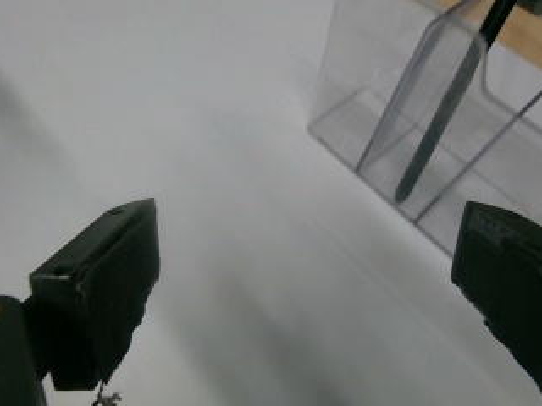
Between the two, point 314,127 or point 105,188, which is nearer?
point 105,188

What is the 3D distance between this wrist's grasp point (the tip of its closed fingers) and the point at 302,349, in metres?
0.08

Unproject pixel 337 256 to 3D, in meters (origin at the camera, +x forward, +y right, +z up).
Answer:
(0.184, 0.033, -0.027)

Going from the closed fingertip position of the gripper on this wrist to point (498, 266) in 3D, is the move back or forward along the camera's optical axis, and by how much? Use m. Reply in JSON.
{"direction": "back", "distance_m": 0.033}

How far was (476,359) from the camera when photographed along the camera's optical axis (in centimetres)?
16.5

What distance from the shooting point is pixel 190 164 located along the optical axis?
203 mm

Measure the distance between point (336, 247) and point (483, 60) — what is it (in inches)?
4.03

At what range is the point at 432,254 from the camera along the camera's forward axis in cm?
18.8

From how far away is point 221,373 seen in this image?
6.10 inches

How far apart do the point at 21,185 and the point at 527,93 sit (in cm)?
31.9

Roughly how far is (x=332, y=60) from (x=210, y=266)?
0.12 meters

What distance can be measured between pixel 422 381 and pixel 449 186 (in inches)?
3.37

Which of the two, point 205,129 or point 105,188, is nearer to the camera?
point 105,188

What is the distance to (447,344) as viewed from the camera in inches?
6.60

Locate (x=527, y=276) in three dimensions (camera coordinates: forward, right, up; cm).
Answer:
(7.2, 5.0, -1.4)

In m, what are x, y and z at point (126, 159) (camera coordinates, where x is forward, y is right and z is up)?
(0.202, -0.080, 0.024)

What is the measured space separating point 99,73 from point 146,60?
3.1 centimetres

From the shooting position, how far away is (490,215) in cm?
8.1

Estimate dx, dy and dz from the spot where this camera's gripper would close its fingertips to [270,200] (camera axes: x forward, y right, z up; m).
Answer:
(0.084, -0.009, 0.008)

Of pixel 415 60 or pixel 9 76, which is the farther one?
pixel 9 76

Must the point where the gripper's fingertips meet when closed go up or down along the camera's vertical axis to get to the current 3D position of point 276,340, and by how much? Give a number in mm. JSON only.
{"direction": "down", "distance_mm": 55}

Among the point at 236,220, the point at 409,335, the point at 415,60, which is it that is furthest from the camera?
the point at 236,220

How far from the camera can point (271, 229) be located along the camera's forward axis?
0.19m

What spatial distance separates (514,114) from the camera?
12.3 cm

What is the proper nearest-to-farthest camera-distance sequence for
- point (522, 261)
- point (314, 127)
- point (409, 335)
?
point (522, 261) < point (409, 335) < point (314, 127)

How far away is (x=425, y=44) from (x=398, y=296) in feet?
0.37

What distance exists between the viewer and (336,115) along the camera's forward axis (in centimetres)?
19.4
